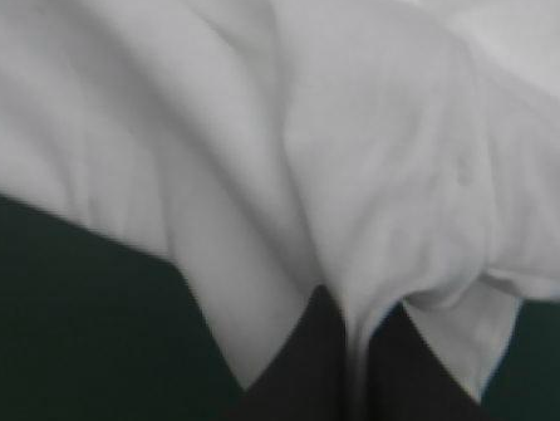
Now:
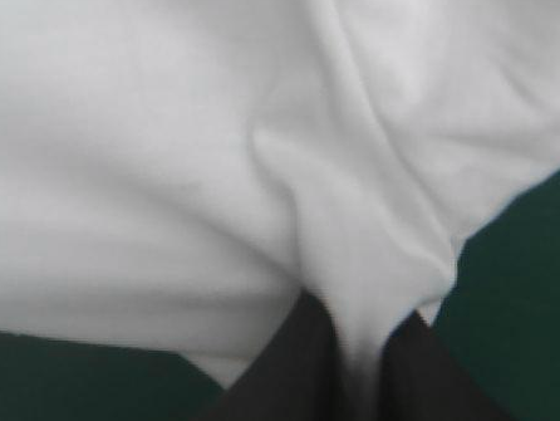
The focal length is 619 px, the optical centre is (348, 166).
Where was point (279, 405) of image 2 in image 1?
on the gripper
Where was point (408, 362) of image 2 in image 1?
on the gripper
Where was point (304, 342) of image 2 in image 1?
on the gripper
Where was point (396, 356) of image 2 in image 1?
on the gripper
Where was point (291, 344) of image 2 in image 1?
on the gripper
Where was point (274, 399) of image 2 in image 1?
on the gripper
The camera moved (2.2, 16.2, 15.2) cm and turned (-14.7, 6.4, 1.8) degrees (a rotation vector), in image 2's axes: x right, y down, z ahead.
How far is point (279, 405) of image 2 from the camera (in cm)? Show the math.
Match in image 1: it moves with the camera, so can't triangulate
Depth: about 7.8 cm
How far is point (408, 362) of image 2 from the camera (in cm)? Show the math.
Match in image 1: it moves with the camera, so can't triangulate
Depth: about 8.9 cm
